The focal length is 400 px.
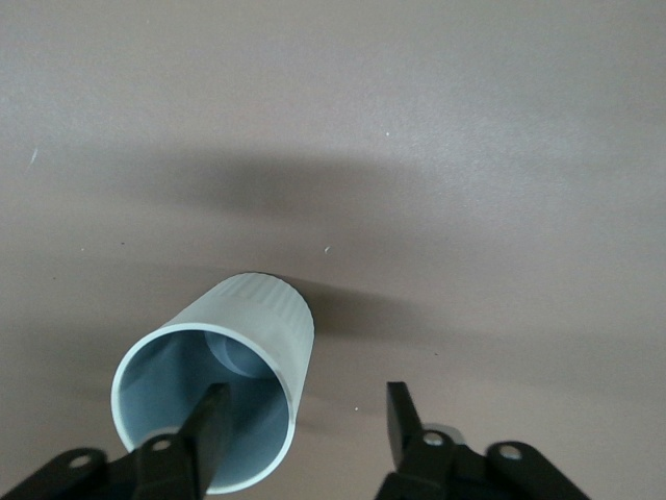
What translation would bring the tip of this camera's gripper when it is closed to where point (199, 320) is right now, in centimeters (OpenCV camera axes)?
(-4.9, -3.0, 1.1)

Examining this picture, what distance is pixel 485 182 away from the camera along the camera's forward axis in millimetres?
241

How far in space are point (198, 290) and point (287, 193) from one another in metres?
0.089

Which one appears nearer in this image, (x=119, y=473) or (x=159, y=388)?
(x=119, y=473)

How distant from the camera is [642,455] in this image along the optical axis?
0.270 metres

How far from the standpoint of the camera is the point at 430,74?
0.230 metres

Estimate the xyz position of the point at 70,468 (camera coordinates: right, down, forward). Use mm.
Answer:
(-66, 54, 100)

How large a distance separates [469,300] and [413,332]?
4.2 centimetres

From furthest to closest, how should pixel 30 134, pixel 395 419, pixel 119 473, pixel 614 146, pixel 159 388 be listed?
pixel 30 134, pixel 614 146, pixel 159 388, pixel 395 419, pixel 119 473

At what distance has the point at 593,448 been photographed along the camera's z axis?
10.70 inches

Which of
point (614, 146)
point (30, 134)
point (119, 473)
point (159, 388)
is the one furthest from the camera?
point (30, 134)

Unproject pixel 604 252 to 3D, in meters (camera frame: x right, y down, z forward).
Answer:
(0.164, 0.001, 0.244)

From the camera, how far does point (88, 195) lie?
260 millimetres

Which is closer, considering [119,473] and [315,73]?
[119,473]

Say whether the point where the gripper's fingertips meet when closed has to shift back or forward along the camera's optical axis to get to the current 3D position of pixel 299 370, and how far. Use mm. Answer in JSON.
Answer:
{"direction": "forward", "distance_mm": 32}

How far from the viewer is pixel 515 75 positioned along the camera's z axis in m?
0.227

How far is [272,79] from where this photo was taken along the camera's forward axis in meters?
0.237

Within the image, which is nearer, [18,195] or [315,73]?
[315,73]

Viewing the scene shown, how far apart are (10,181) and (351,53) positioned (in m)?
0.235

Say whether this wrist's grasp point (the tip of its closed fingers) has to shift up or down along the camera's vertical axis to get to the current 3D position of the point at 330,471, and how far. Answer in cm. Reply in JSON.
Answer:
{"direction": "down", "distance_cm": 10.0}

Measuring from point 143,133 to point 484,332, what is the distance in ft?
0.823

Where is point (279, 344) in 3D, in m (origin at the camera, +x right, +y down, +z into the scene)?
(-0.026, 0.043, 0.186)

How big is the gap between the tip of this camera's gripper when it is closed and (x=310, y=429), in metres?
0.138

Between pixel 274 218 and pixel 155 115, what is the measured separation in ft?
0.315

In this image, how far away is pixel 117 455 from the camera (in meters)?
0.302

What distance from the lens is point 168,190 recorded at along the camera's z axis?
0.256 m

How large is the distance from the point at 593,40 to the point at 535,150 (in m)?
0.064
